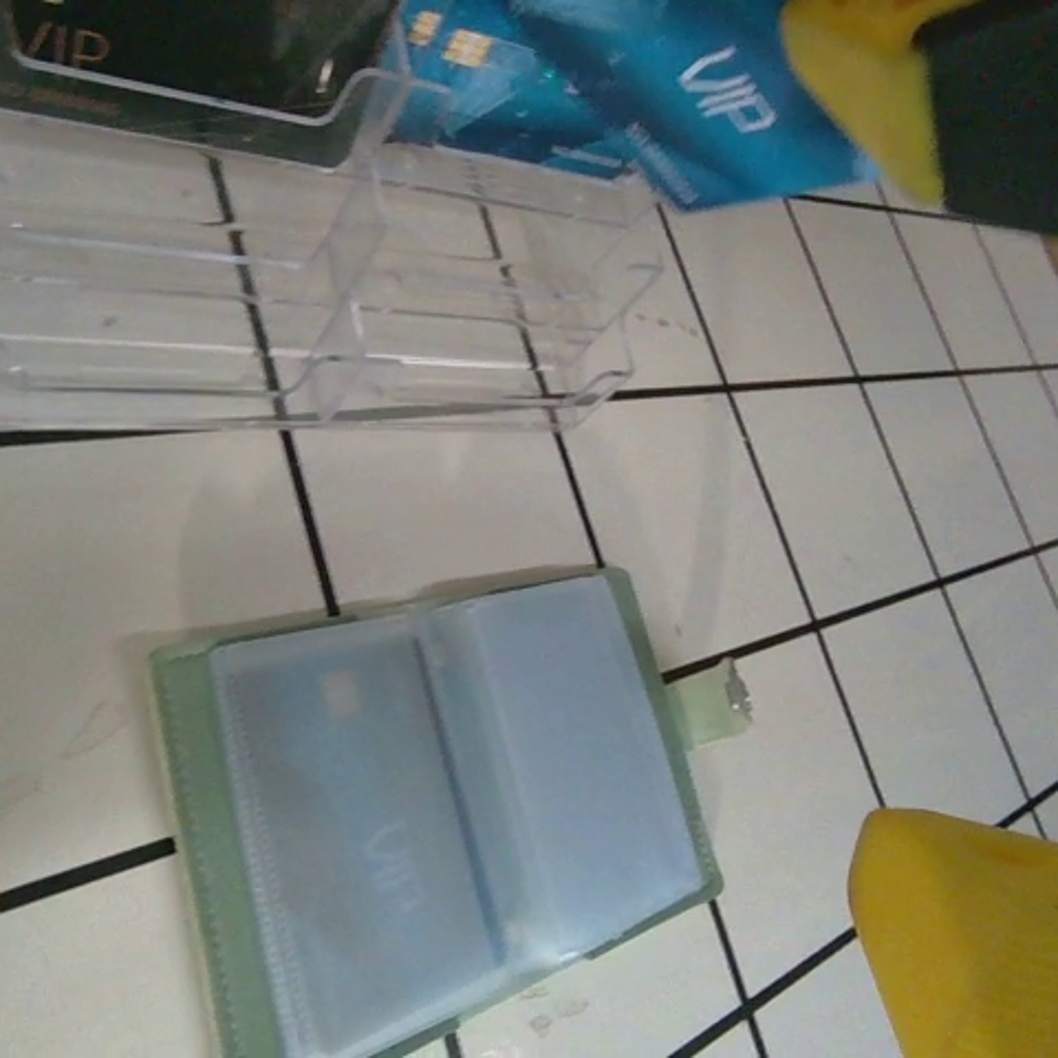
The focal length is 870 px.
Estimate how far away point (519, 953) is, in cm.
21.8
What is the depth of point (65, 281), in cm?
21.9
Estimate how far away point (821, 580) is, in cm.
34.4
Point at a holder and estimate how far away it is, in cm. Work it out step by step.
Location: (444, 827)
Edges: (433, 599), (503, 999)
Size in the image = √((503 − 433)² + (999 − 599)²) = 406 px
Real size ≈ 10.2 cm
Distance from the camera = focal length × real size ÷ size in the image = 870 × 10.2 ÷ 406 = 21.9 cm
